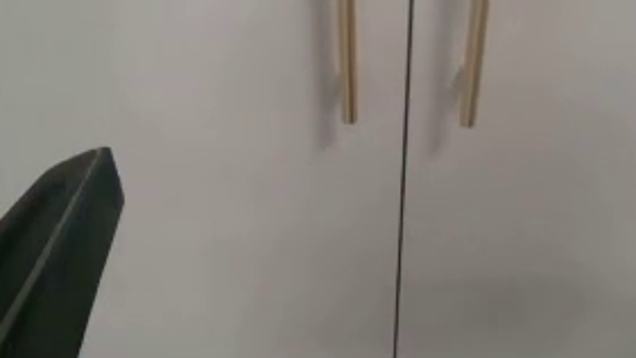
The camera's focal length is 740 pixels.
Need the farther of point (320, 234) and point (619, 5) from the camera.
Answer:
point (320, 234)
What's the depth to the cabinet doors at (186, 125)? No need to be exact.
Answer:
about 24 in
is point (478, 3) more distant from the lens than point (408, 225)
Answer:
nope
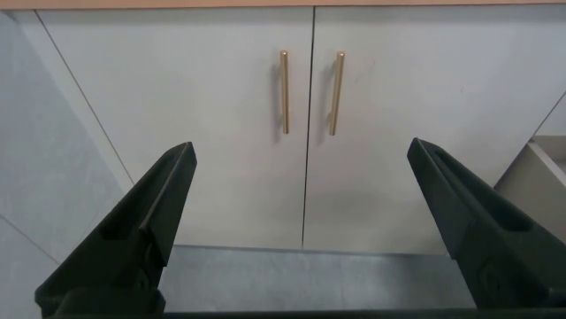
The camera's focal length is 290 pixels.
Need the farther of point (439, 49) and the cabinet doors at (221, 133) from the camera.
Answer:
the cabinet doors at (221, 133)
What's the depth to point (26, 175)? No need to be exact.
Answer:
about 20 in
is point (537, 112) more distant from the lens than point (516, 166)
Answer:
nope
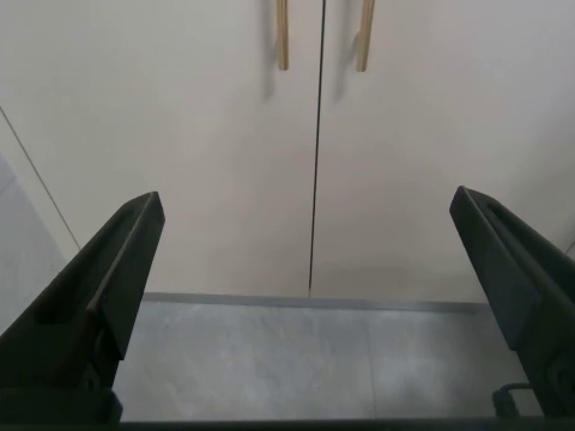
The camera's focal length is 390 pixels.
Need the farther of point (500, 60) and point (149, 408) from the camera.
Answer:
point (149, 408)
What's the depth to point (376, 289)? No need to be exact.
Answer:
about 30 in
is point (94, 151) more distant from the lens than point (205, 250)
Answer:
nope
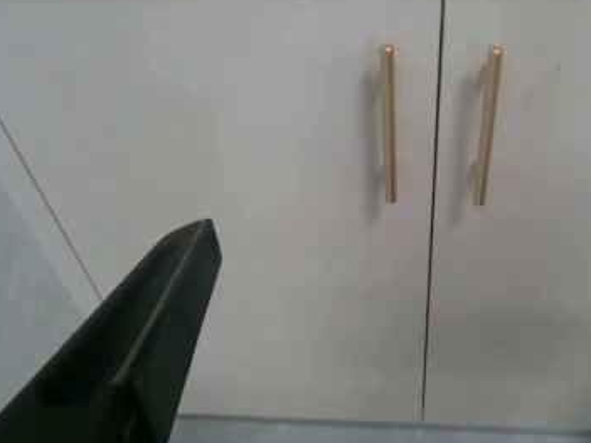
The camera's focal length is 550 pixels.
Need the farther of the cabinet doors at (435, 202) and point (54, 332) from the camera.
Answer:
point (54, 332)
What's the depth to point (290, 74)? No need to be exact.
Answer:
about 21 in
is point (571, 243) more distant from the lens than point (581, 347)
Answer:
nope
